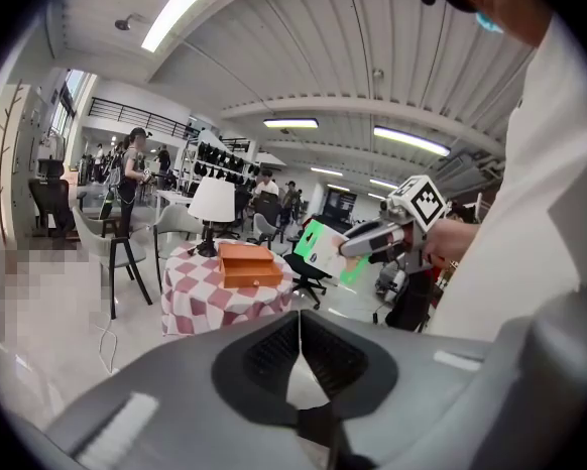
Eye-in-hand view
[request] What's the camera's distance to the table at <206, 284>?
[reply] approximately 0.49 metres
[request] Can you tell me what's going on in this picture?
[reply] A wide view from a gripper shows a bright, busy workshop-like room with people, chairs and a table covered in a checkered cloth, while someone on the right holds another gripper device with a black-and-white marker on it.
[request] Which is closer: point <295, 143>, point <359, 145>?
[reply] point <359, 145>
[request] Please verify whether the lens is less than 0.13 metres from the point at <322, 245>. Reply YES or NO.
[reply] NO
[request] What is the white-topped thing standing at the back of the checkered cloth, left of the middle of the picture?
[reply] A table lamp
